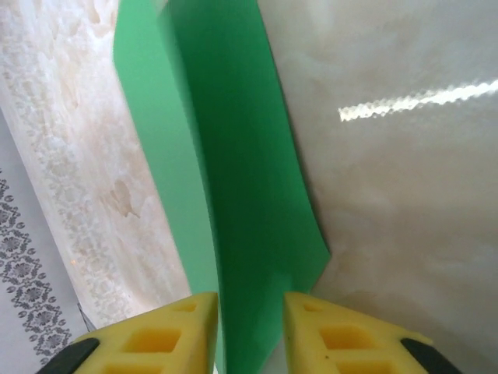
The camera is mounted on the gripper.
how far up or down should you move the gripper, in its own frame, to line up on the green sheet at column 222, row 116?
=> 5.4 cm up.
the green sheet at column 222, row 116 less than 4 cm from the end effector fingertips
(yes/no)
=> No.
